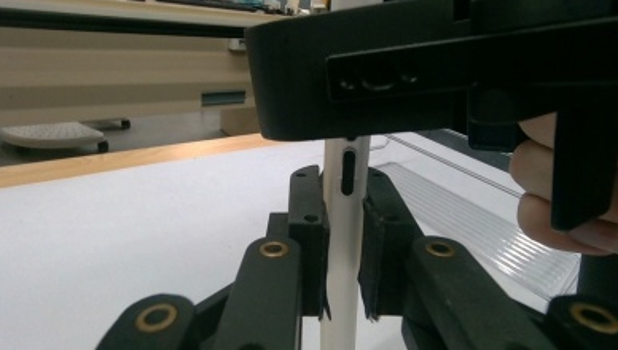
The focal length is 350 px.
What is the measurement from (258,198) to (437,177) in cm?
24.8

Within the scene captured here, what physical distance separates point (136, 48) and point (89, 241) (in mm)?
1201

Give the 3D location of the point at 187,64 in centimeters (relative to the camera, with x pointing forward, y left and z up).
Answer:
(138.9, 49.6, 44.9)

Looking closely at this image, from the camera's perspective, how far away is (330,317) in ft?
0.322

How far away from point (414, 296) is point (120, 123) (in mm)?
2366

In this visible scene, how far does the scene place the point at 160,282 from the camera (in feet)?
0.803

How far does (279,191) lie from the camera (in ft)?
1.261

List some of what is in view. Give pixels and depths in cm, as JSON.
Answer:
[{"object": "case", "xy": [344, 223], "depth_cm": 9.0}]

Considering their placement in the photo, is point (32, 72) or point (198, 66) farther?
point (198, 66)

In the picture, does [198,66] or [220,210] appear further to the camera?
[198,66]

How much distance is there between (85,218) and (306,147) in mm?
299

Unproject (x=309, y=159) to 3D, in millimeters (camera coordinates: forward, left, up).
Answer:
(471, -1, 20)

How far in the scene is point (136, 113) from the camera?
1.364 metres

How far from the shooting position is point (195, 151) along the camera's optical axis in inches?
19.51

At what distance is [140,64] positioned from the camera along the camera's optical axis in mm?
1288

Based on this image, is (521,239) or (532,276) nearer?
(532,276)

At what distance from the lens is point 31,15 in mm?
804

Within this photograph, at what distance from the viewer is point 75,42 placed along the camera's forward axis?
1.138 meters
